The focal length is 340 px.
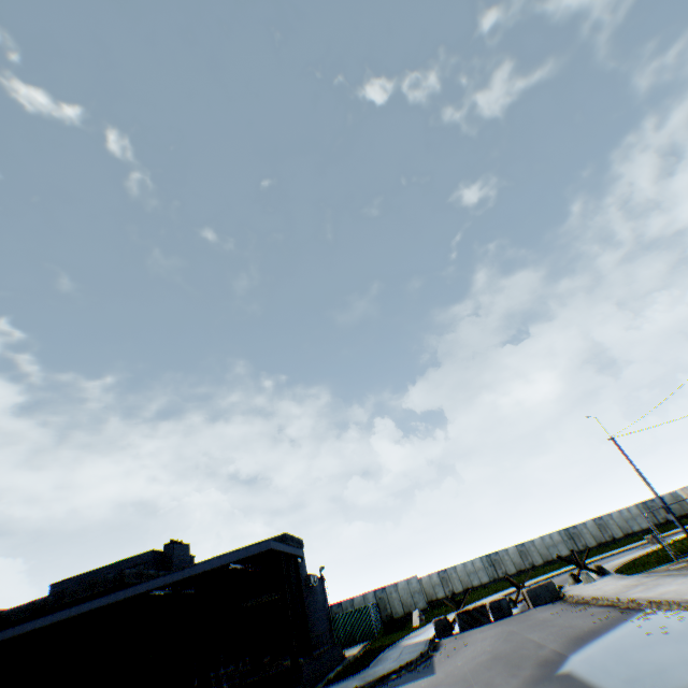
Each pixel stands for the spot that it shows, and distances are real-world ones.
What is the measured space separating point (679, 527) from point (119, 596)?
36.2 metres

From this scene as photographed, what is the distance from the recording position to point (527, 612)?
17859 millimetres

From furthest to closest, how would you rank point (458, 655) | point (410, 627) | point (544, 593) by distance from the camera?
point (410, 627) > point (544, 593) > point (458, 655)

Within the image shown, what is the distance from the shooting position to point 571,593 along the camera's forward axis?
1728 cm

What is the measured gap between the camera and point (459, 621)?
1909cm

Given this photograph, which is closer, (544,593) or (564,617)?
(564,617)

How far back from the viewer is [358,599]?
36156mm

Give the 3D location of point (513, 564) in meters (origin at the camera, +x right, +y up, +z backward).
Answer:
(22.23, -29.00, -45.16)

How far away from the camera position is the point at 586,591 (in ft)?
53.9

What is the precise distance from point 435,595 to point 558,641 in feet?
137

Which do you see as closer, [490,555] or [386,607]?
[386,607]

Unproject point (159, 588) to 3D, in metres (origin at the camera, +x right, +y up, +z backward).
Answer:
(-9.69, -12.85, -18.08)

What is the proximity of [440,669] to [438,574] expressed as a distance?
131ft

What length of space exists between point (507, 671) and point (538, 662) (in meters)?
0.85

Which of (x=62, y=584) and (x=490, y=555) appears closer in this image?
(x=62, y=584)

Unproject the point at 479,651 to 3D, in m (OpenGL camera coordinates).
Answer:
(5.06, -11.46, -12.80)

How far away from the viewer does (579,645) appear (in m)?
9.62

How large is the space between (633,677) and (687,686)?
123cm

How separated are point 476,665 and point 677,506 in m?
53.6

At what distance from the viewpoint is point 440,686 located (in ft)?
33.6

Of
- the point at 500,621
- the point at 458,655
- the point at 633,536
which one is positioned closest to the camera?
the point at 458,655

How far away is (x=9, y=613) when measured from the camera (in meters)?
18.6

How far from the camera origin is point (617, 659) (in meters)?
7.75
